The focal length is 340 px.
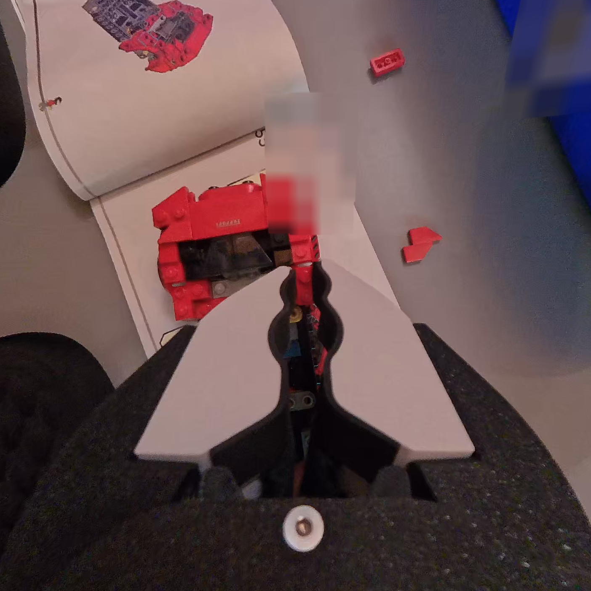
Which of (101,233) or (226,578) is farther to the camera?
(101,233)

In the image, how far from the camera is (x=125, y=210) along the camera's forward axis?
182 millimetres

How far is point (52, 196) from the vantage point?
18.9cm

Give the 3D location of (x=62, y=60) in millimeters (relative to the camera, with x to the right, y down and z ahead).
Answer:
(-115, -116, 173)

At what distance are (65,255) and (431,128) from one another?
7.98 inches

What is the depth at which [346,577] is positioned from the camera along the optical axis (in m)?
0.04

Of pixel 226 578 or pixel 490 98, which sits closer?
pixel 226 578

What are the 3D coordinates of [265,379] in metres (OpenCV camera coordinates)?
(-0.007, 0.019, 0.079)

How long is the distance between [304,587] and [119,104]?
194mm

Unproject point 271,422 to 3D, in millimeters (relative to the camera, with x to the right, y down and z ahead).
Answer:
(-5, 26, 70)

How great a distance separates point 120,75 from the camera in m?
0.17

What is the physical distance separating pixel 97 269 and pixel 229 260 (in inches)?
3.33

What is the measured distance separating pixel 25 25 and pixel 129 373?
8.10 inches

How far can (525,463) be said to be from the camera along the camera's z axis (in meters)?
0.06

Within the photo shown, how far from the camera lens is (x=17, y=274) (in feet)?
0.62

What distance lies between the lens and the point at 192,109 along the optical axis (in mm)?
163

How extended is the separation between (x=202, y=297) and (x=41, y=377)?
88mm

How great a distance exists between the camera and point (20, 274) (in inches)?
7.39

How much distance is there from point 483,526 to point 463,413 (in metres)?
0.02

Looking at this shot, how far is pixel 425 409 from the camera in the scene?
0.07 meters
